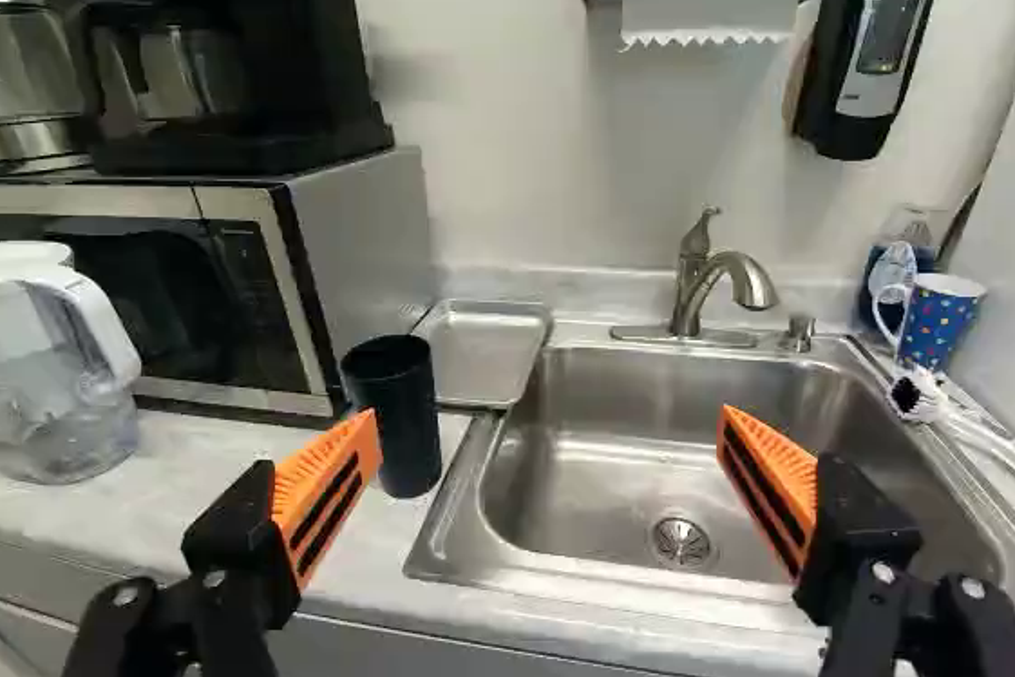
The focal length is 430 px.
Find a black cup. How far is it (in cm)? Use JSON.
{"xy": [397, 404], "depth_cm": 42.4}
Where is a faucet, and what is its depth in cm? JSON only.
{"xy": [699, 268], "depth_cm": 69.8}
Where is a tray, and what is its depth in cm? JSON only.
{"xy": [485, 344], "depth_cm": 76.4}
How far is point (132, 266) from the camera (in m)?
0.498
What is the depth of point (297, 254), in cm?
46.5
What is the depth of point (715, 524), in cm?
69.1
